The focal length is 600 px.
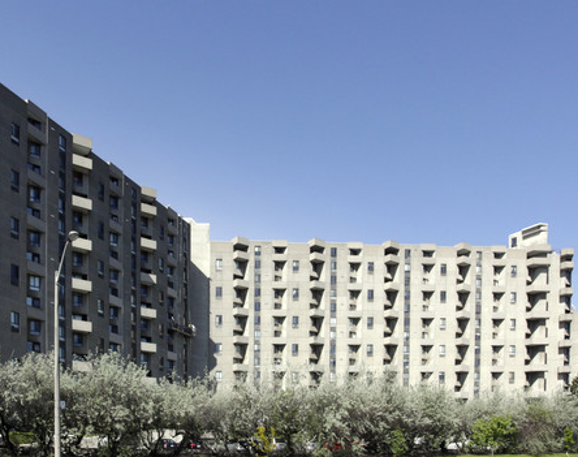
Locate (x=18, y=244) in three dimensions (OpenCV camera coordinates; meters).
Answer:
(-22.90, 1.33, 49.43)

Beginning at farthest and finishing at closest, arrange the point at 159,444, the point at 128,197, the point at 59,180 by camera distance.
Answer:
1. the point at 128,197
2. the point at 59,180
3. the point at 159,444

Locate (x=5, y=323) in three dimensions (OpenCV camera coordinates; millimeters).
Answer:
(-22610, 7597, 46401)

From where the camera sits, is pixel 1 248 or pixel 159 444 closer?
pixel 159 444

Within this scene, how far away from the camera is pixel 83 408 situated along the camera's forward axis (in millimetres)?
32869

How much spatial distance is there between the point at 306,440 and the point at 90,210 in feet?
106

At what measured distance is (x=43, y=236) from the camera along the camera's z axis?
2083 inches

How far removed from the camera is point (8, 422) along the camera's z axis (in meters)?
31.8

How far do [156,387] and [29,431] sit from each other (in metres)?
7.59

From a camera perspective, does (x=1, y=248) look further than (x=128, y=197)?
No

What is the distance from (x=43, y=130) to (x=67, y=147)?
4.17m

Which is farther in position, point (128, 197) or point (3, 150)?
point (128, 197)

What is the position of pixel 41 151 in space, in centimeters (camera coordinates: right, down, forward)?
(-2293, -710, 5417)

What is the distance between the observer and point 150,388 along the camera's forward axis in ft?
116

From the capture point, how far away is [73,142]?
59.3 metres

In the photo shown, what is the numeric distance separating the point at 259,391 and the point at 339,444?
7586 mm

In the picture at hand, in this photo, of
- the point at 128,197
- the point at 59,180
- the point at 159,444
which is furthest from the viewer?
the point at 128,197

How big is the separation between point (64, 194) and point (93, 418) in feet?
100

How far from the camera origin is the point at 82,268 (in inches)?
2327

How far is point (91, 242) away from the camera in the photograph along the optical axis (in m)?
59.5

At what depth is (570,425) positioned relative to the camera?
210 ft

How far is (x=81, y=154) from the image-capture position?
6064 cm

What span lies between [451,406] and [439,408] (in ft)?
6.96
